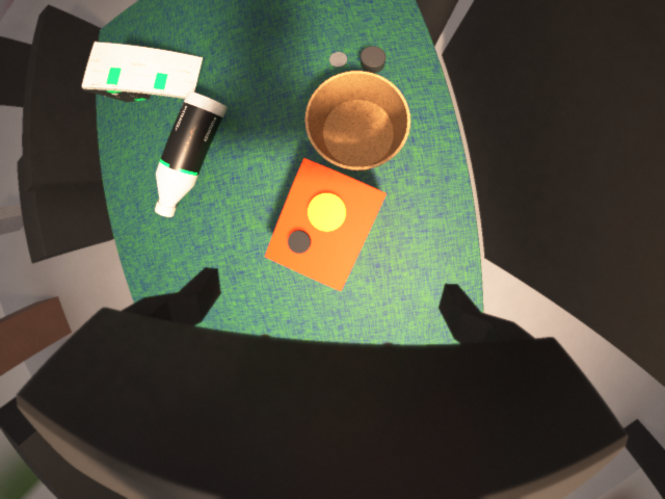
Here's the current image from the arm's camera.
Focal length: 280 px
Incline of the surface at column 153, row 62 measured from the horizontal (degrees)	48 deg
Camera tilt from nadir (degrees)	13 deg
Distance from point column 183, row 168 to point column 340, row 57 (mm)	246 mm
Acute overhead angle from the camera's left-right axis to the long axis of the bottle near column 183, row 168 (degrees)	63 deg
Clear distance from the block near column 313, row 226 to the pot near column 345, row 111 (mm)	6 mm
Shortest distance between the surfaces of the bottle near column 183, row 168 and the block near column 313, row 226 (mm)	136 mm
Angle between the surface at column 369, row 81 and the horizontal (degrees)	86 deg
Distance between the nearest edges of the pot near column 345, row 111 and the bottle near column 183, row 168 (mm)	121 mm
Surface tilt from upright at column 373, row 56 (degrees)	90 deg
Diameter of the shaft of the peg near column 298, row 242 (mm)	24 mm
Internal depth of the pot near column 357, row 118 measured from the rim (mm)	71 mm
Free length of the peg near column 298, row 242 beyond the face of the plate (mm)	6 mm
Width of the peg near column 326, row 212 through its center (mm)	38 mm
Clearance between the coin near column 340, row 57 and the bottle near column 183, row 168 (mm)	145 mm
